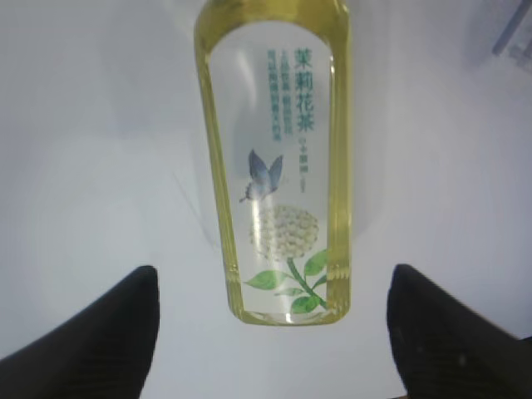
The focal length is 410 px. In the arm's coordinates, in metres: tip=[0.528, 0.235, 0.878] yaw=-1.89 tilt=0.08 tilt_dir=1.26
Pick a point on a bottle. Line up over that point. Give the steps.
Bottle: at (272, 57)
Going straight down, the gripper lands at: (281, 222)
Error right in the image ≈ -0.005 m
Error up in the image ≈ 0.064 m
Image right, in the arm's axes = (cos(yaw), sin(yaw)) = (cos(-1.89), sin(-1.89)) = (-0.314, -0.949)
Image up, in the arm's axes = (-sin(yaw), cos(yaw)) = (0.949, -0.314)
Move = error right × image right + error up × image up = -0.005 × (-0.314, -0.949) + 0.064 × (0.949, -0.314) = (0.062, -0.015) m
New position = tip + move = (0.528, 0.235) + (0.062, -0.015) = (0.590, 0.220) m
Distance to move = √(0.062² + (-0.015)²) = 0.064 m
Lined up to begin with (within 0.02 m)? 0.064 ≥ 0.02, so no
